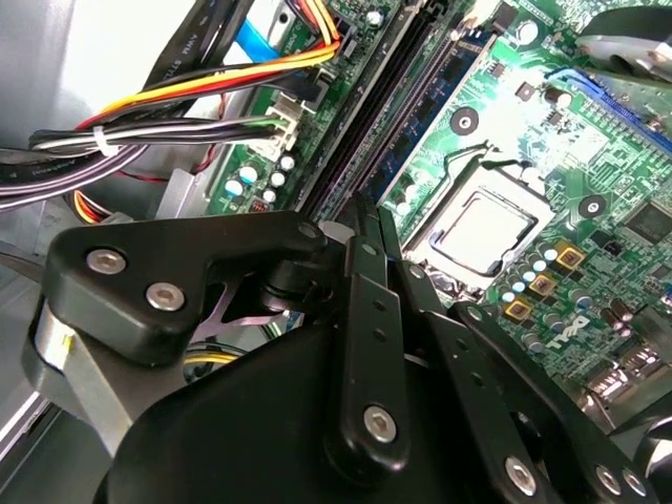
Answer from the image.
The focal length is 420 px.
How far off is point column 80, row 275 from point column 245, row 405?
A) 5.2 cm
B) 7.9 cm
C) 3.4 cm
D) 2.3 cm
C)
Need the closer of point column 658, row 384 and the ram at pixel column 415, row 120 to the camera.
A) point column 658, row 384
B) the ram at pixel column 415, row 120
B)
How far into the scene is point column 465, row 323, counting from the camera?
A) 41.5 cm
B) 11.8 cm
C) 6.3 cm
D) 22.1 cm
B)
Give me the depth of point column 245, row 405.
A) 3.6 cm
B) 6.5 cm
B)
